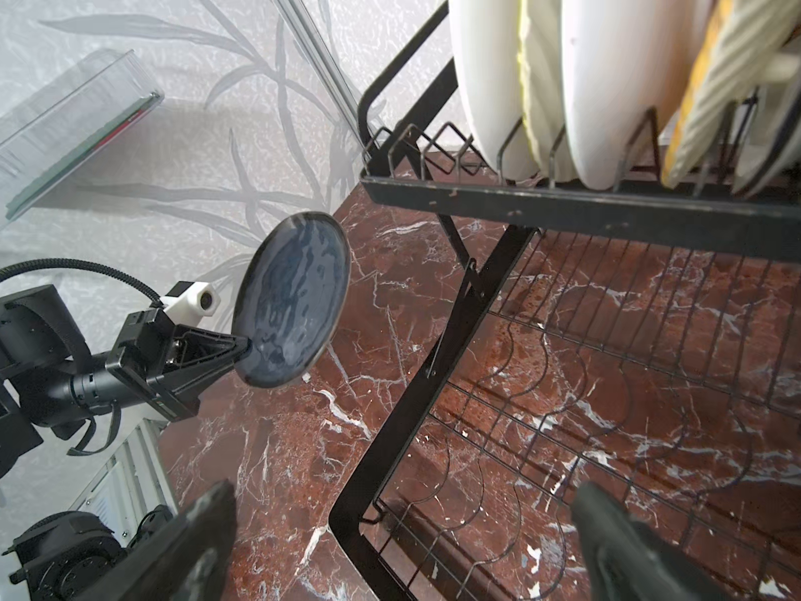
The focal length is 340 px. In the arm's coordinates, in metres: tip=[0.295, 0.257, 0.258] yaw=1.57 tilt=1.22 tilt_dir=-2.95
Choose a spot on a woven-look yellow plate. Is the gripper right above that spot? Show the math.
Woven-look yellow plate: at (748, 30)
Where the gripper would land: (550, 573)
Error right in the picture ≈ 0.109 m
Error up in the picture ≈ 0.071 m
Picture right, in the arm's axes = (cos(yaw), sin(yaw)) = (cos(1.57), sin(1.57)) = (0.001, 1.000)
Picture up, in the arm's axes = (-sin(yaw), cos(yaw)) = (-1.000, 0.001)
Move = error right × picture right + error up × picture up = 0.109 × (0.001, 1.000) + 0.071 × (-1.000, 0.001) = (-0.071, 0.109) m
New position = tip + move = (0.295, 0.257) + (-0.071, 0.109) = (0.224, 0.366) m
Distance to move = √((-0.071)² + 0.109²) = 0.130 m
Lined up (within 0.02 m)? 0.130 ≥ 0.02, so no
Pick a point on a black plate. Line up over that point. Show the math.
Black plate: at (291, 299)
Where the gripper would land: (550, 573)
Error right in the picture ≈ -0.180 m
Error up in the picture ≈ 0.209 m
Picture right, in the arm's axes = (cos(yaw), sin(yaw)) = (cos(1.57), sin(1.57)) = (0.001, 1.000)
Picture up, in the arm's axes = (-sin(yaw), cos(yaw)) = (-1.000, 0.001)
Move = error right × picture right + error up × picture up = -0.180 × (0.001, 1.000) + 0.209 × (-1.000, 0.001) = (-0.209, -0.180) m
New position = tip + move = (0.295, 0.257) + (-0.209, -0.180) = (0.086, 0.077) m
Distance to move = √((-0.209)² + (-0.180)²) = 0.276 m
Lined up before moving (within 0.02 m)? 0.276 ≥ 0.02, so no
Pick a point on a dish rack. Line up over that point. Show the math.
Dish rack: at (668, 372)
Where the gripper would land: (550, 573)
Error right in the picture ≈ 0.134 m
Error up in the picture ≈ 0.127 m
Picture right, in the arm's axes = (cos(yaw), sin(yaw)) = (cos(1.57), sin(1.57)) = (0.001, 1.000)
Picture up, in the arm's axes = (-sin(yaw), cos(yaw)) = (-1.000, 0.001)
Move = error right × picture right + error up × picture up = 0.134 × (0.001, 1.000) + 0.127 × (-1.000, 0.001) = (-0.127, 0.134) m
New position = tip + move = (0.295, 0.257) + (-0.127, 0.134) = (0.168, 0.391) m
Distance to move = √((-0.127)² + 0.134²) = 0.185 m
Lined up before moving (within 0.02 m)? 0.185 ≥ 0.02, so no
